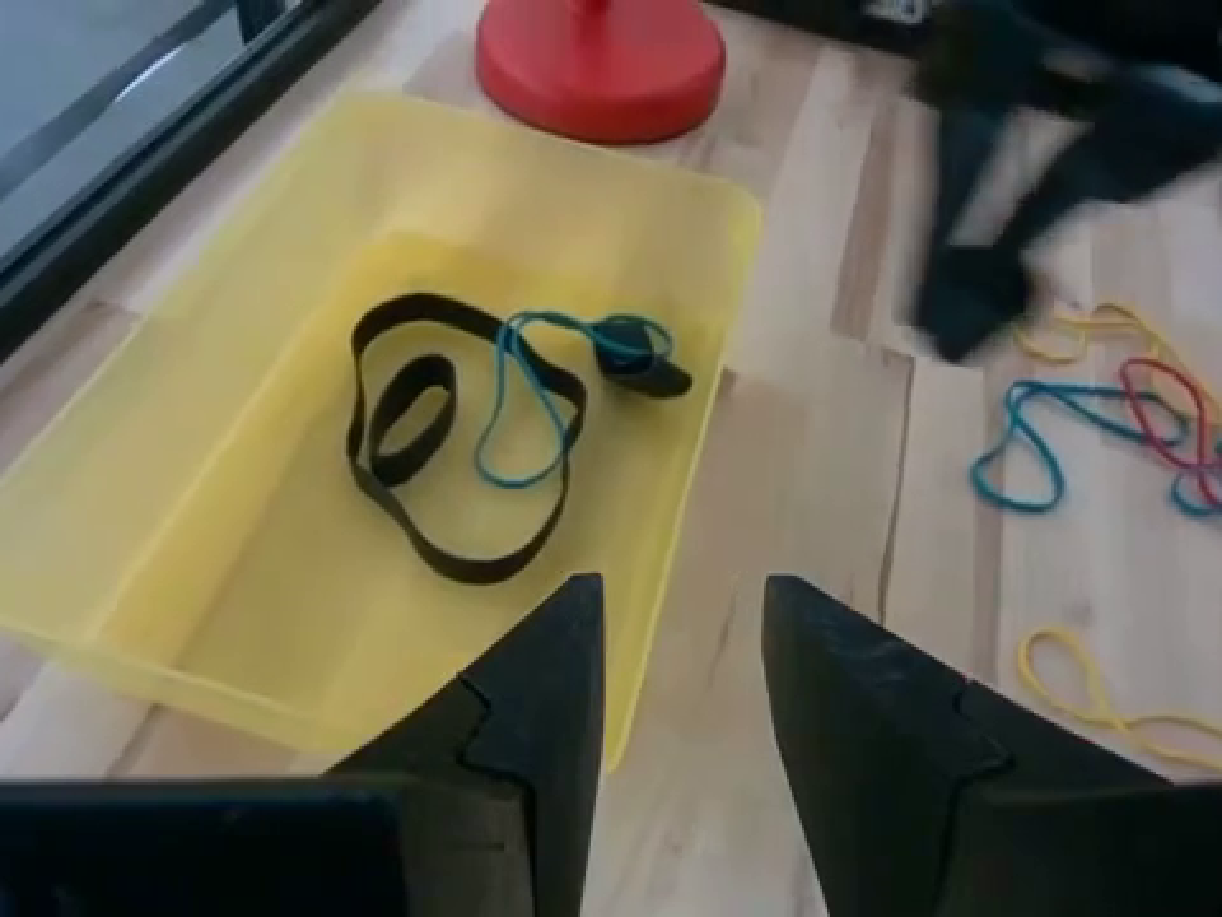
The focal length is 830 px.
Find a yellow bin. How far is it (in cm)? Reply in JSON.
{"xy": [179, 548], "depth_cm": 29.0}
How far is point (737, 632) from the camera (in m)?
0.298
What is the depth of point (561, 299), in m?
0.383
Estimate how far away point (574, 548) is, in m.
0.308
